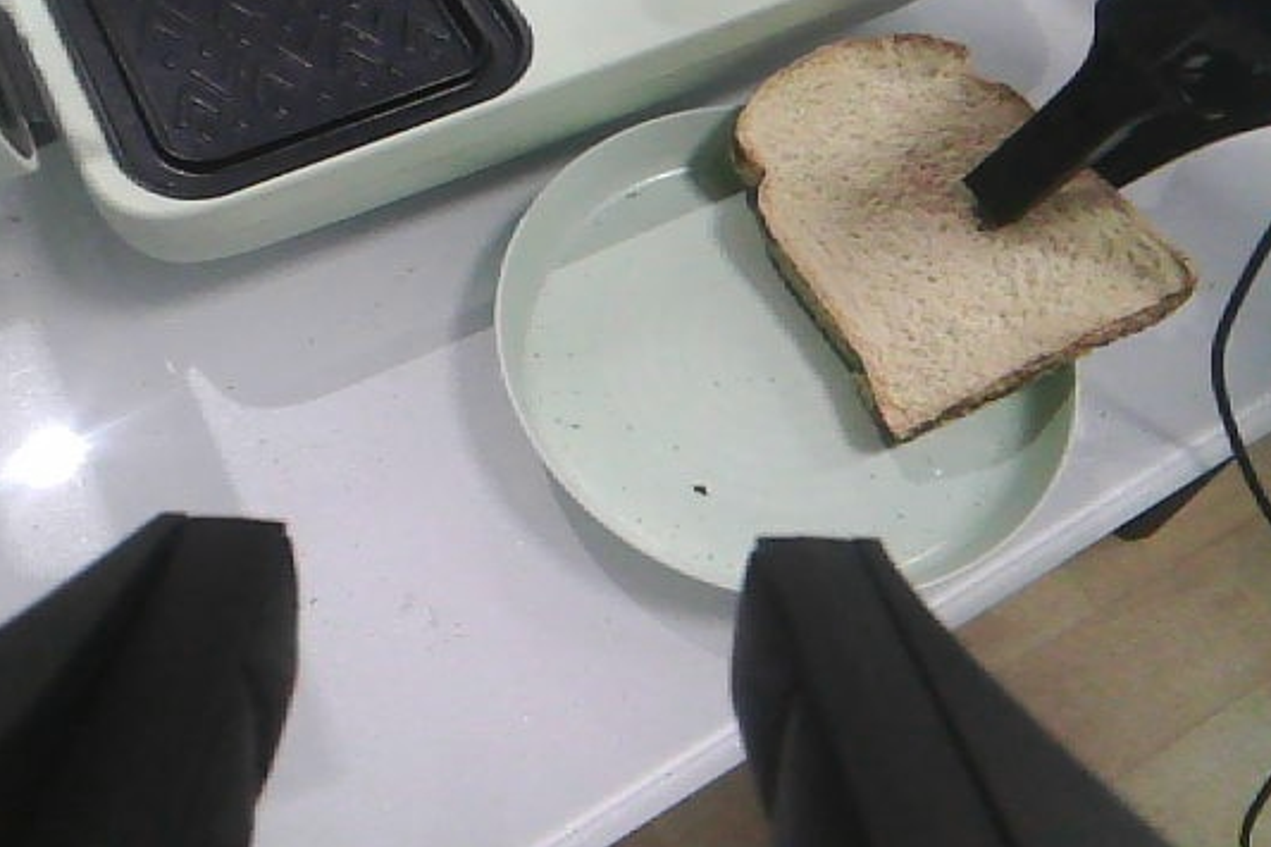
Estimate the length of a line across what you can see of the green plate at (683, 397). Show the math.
Actual span: about 17.9 cm
Edges: (527, 211), (983, 556)
Span in the image = sqrt((983 - 527)^2 + (556 - 211)^2) = 572 px
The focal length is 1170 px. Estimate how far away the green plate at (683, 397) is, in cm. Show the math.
Distance from the camera = focal length * actual span / span in the image = 1170 * 17.9 / 572 = 36.6 cm
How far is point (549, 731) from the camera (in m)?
0.330
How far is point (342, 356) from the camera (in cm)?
38.8
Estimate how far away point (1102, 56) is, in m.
0.335
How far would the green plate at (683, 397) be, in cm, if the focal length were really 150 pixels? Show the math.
Distance from the camera = focal length * actual span / span in the image = 150 * 17.9 / 572 = 4.7 cm
